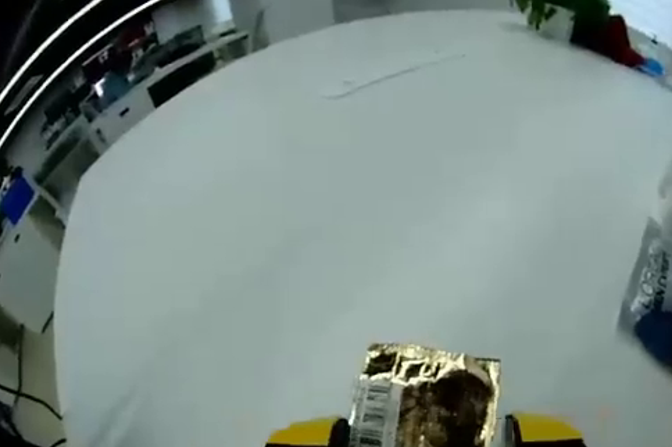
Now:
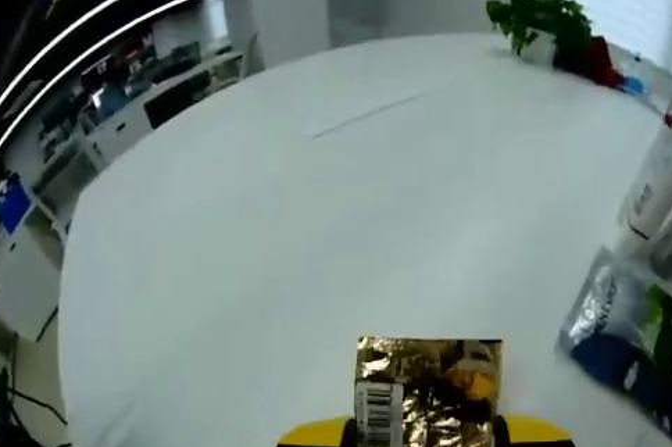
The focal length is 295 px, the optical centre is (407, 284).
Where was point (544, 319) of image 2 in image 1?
[605, 293]
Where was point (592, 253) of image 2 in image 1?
[641, 224]
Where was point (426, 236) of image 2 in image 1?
[471, 197]
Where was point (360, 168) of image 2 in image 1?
[387, 127]
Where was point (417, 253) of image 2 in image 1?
[462, 215]
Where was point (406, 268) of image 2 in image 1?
[452, 231]
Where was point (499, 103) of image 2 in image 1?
[525, 72]
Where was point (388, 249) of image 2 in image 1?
[428, 210]
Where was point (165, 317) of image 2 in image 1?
[164, 295]
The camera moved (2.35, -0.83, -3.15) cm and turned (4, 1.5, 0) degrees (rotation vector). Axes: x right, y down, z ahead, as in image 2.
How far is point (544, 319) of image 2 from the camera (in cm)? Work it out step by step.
Match in image 1: (605, 293)
Lens distortion: too large to triangulate
Estimated depth ~ 18.5 cm
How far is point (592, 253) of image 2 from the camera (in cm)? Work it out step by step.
Match in image 1: (641, 224)
Lens distortion: too large to triangulate
Estimated depth ~ 21.9 cm
